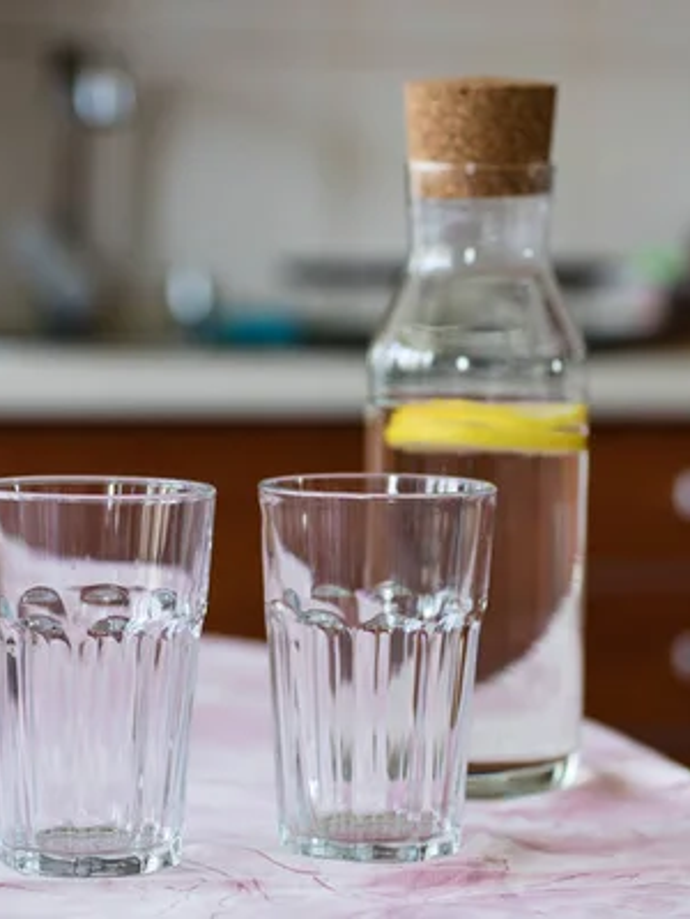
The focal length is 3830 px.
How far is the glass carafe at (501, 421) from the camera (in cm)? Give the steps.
Opposite edges: (477, 166), (474, 796)
Actual span ≈ 26.4 cm
Span in pixels = √((477 - 474)² + (796 - 166)²) = 630 px
Depth = focal length × actual span / span in pixels = 3830 × 26.4 / 630 = 160.5 cm
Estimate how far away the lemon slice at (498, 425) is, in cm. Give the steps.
Opposite edges: (386, 424), (588, 429)
Actual span ≈ 8.4 cm
Span in pixels = √((588 - 386)² + (429 - 424)²) = 202 px
Depth = focal length × actual span / span in pixels = 3830 × 8.4 / 202 = 159.3 cm
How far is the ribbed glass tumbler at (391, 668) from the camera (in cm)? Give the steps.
Opposite edges: (377, 472), (377, 861)
Actual span ≈ 14.3 cm
Span in pixels = 861 - 472 = 389 px
Depth = focal length × actual span / span in pixels = 3830 × 14.3 / 389 = 140.8 cm
